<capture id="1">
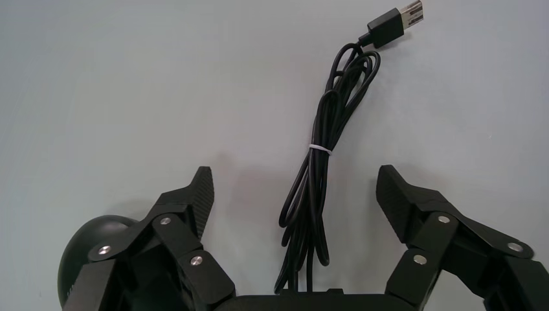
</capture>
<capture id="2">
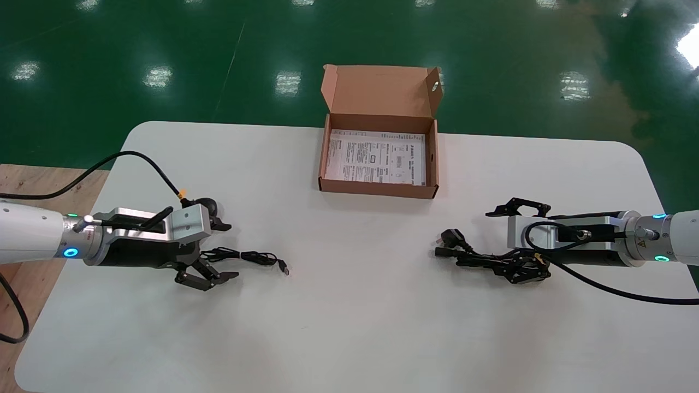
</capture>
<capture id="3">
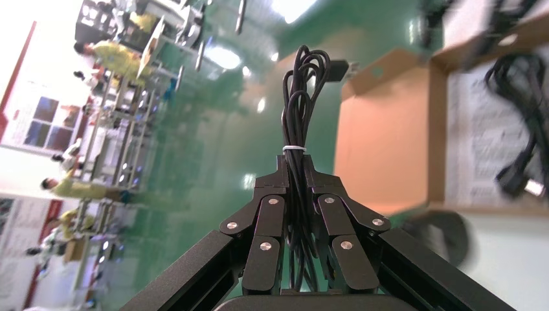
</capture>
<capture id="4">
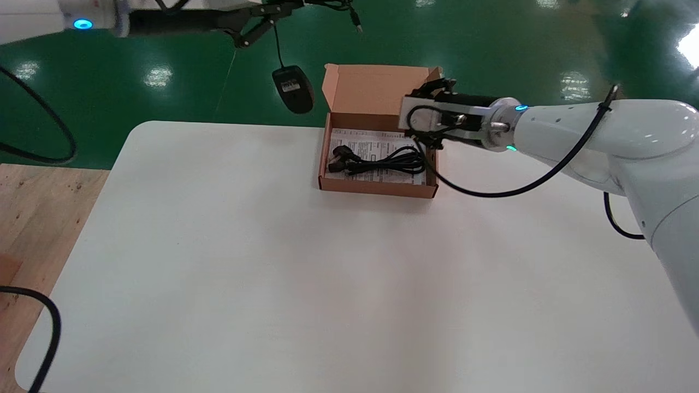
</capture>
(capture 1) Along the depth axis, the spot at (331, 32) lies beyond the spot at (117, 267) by 3.4 inches.
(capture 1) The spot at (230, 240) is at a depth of 6.6 inches.
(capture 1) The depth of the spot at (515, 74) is 6.1 inches.
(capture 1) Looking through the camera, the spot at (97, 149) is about 7.6 inches away.
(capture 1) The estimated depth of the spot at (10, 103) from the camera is 8.4 inches.
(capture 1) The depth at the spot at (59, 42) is 8.4 inches.
